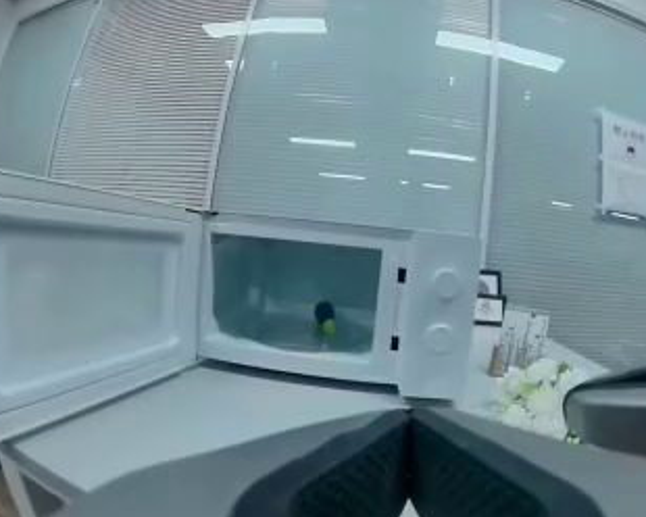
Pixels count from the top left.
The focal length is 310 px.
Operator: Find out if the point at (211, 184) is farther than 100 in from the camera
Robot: No
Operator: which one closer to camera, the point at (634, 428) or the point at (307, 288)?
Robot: The point at (634, 428)
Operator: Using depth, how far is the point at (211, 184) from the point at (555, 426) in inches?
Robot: 51.8 in
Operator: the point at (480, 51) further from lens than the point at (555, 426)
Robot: Yes
